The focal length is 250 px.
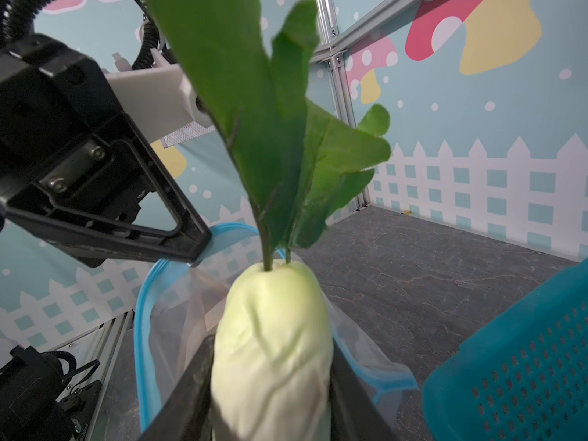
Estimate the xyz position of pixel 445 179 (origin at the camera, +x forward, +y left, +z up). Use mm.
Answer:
(563, -321, 85)

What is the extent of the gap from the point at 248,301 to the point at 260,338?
0.42 inches

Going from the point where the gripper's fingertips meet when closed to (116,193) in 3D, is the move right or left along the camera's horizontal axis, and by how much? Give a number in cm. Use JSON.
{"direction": "left", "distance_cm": 8.4}

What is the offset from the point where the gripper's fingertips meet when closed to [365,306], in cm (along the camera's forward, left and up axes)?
(32.2, -12.3, -8.2)

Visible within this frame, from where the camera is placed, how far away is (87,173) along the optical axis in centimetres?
11.0

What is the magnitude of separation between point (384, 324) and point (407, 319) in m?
0.03

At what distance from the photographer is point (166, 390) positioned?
9.2 centimetres

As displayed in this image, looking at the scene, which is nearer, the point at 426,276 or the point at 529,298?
the point at 529,298

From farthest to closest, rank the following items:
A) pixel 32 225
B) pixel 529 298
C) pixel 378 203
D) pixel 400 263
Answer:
pixel 378 203 → pixel 400 263 → pixel 529 298 → pixel 32 225

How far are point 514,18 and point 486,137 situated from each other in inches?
6.36

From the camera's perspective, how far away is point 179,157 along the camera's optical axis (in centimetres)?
58.0

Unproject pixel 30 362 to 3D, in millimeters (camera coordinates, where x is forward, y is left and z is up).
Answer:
(286, 333, -168)

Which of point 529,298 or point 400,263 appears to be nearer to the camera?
point 529,298

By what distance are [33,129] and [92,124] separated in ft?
0.07

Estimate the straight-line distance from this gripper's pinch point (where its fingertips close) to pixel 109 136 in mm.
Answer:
121

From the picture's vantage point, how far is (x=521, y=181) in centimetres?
44.6

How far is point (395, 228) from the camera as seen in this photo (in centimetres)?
59.5

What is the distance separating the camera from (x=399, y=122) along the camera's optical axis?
1.988 feet

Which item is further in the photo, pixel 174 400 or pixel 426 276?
pixel 426 276

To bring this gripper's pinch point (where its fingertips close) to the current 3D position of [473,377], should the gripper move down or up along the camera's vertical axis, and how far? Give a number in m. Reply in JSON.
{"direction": "down", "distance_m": 0.061}

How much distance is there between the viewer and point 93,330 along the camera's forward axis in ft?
1.86

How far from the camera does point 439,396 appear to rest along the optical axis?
0.617 feet

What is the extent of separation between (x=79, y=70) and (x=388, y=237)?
574mm

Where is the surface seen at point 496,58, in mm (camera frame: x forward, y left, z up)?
(408, -312, 237)

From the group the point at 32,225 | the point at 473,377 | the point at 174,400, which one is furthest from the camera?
the point at 473,377

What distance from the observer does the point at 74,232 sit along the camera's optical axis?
94 mm
